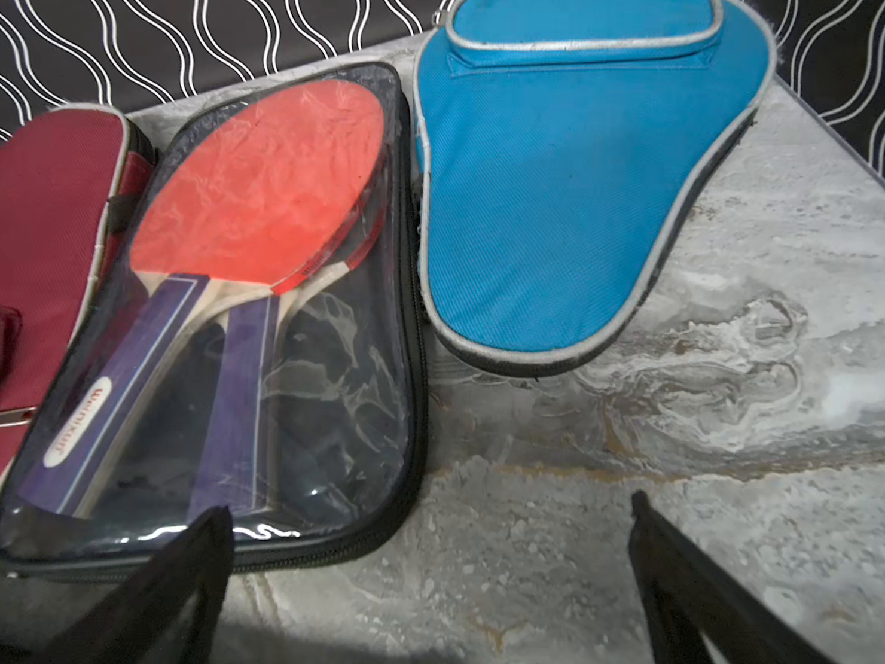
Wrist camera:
<question>How far is the teal cover @ (562, 172) from where the fingertips are?
[a] 27.8cm
[b] 15.1cm</question>
<answer>b</answer>
<question>the move, not forward, that aims the claw at the maroon cover @ (2, 233)?
[a] right 25.3cm and up 2.1cm
[b] left 25.3cm and down 2.1cm
[c] left 25.3cm and up 2.1cm
[d] right 25.3cm and down 2.1cm</question>
<answer>c</answer>
<question>In the direction the gripper is pointing, how far off is the maroon cover @ (2, 233)?
[a] 9.8cm
[b] 15.9cm
[c] 6.1cm
[d] 3.7cm</question>
<answer>b</answer>
